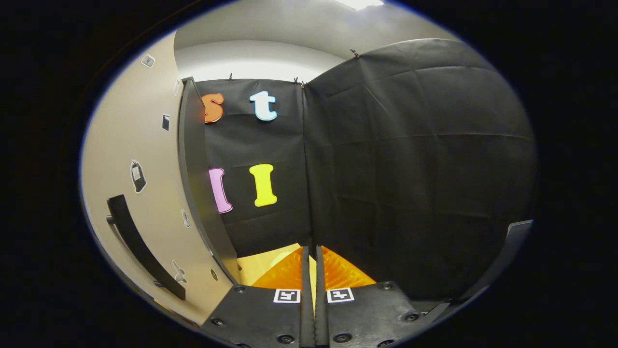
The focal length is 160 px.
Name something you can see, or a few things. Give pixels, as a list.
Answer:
- opened cabinet door [140, 159]
- dark bar handle [140, 246]

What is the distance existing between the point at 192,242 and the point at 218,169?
2.115ft

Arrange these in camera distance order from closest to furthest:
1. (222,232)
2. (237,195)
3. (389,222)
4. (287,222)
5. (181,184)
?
(181,184), (222,232), (389,222), (237,195), (287,222)

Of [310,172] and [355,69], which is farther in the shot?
[310,172]

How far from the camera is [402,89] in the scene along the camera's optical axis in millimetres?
489

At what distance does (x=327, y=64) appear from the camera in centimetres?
127.9

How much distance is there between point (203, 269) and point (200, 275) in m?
0.036

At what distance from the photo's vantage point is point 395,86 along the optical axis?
51.1 cm

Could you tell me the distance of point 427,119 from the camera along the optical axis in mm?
445

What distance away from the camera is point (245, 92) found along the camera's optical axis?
83.8 cm

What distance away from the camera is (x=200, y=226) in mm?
302

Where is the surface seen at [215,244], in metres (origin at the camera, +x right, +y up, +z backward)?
(-0.277, -0.222, -0.354)

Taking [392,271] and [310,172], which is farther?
[310,172]

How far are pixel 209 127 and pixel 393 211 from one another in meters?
1.110

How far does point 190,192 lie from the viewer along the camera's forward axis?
28.5 centimetres

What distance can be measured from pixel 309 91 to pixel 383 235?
3.835 ft

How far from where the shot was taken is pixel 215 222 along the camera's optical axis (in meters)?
0.445

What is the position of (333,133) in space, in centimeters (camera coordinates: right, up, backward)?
(13.9, 29.7, -87.3)
